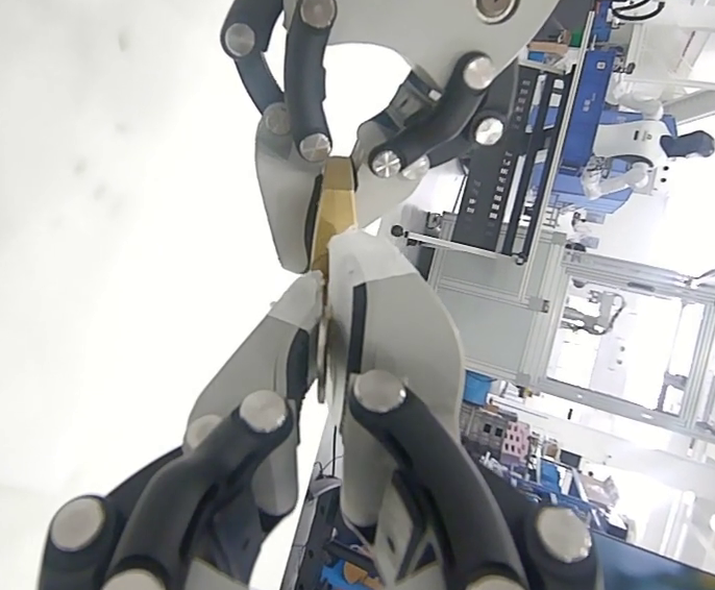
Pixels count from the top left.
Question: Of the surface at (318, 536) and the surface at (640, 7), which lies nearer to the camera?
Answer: surface at (318, 536)

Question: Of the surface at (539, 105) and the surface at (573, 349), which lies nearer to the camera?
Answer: surface at (539, 105)

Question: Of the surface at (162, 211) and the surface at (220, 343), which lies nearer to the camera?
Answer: surface at (162, 211)

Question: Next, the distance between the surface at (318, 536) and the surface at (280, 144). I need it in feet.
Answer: 8.4

